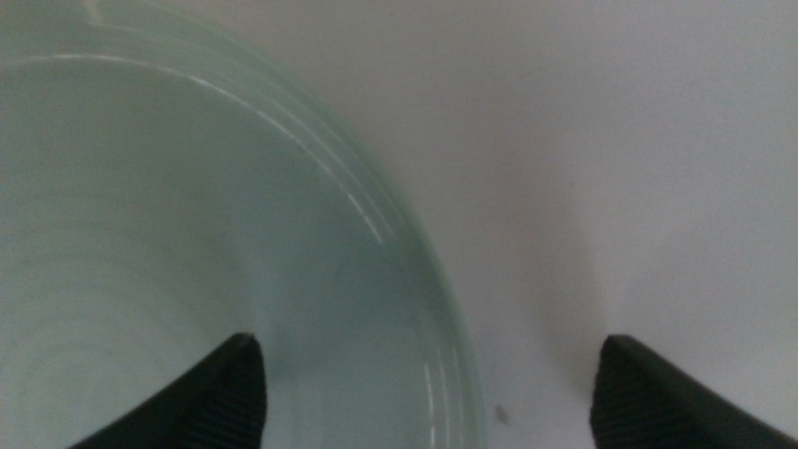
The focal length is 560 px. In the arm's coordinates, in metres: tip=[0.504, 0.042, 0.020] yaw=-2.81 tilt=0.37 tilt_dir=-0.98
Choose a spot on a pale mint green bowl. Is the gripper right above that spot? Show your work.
Pale mint green bowl: at (206, 222)
Spot straight below the gripper: (425, 379)
Offset right in the image ≈ -0.047 m
Offset up in the image ≈ 0.033 m
Image right, in the arm's axes = (cos(yaw), sin(yaw)) = (cos(-2.81), sin(-2.81)) = (-0.946, -0.326)
Image up, in the arm's axes = (-sin(yaw), cos(yaw)) = (0.326, -0.946)
Move = offset right · image right + offset up · image up = -0.047 · (-0.946, -0.326) + 0.033 · (0.326, -0.946) = (0.055, -0.016) m
Target = tip + move = (0.504, 0.042) + (0.055, -0.016) = (0.559, 0.026) m
Length of the move = √(0.055² + (-0.016)²) = 0.057 m
Lined up (within 0.02 m)? 0.057 ≥ 0.02, so no
